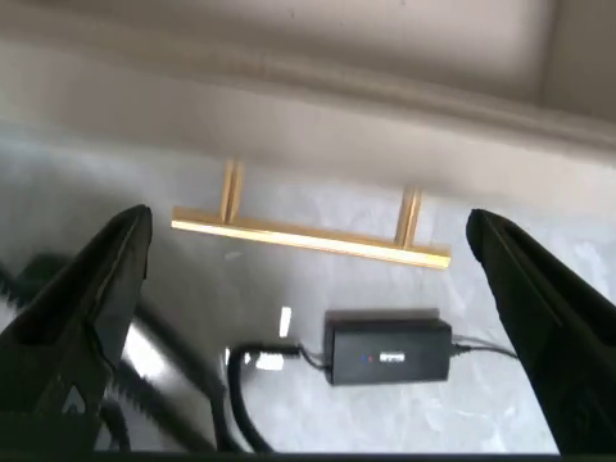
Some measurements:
Q: Check whether the distance from the camera to the black adapter near (383, 347) is below 100 cm.
A: Yes.
Q: Tell me the depth offset from pixel (10, 217) to pixel (257, 403).
A: Pixel (257, 403) is more remote from the camera than pixel (10, 217) by 12.1 cm.
Q: What's the depth to pixel (265, 357)?
A: Pixel (265, 357) appears at a camera distance of 68.1 cm.
Q: What is the direct line distance between the black adapter near (383, 347) and pixel (257, 403)?
A: Measured in 3D, the distance from the black adapter near (383, 347) to pixel (257, 403) is 22.9 cm.
